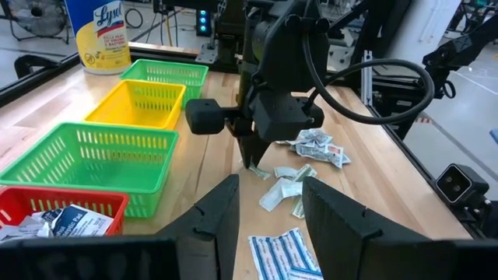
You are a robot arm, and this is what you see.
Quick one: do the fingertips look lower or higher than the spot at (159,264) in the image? higher
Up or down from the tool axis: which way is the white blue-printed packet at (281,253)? down
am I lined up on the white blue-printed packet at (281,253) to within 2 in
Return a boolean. false
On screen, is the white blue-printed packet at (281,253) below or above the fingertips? below
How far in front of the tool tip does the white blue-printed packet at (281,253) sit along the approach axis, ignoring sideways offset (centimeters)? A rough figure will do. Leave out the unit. 12
